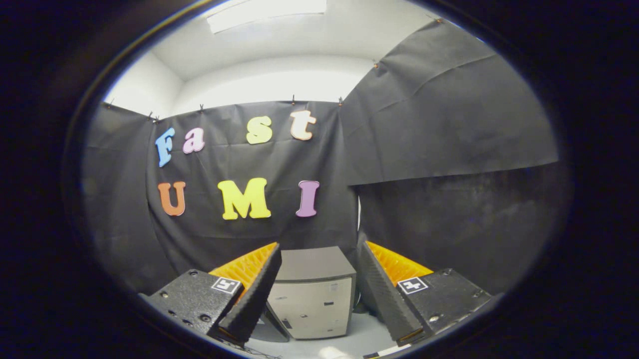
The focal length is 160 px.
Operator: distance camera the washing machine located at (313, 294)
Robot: 473 millimetres
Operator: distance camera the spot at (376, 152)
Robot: 755 millimetres
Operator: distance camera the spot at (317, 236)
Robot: 1129 millimetres
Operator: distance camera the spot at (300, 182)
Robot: 1114 millimetres
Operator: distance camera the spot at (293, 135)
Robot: 1123 millimetres
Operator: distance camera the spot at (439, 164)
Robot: 404 millimetres
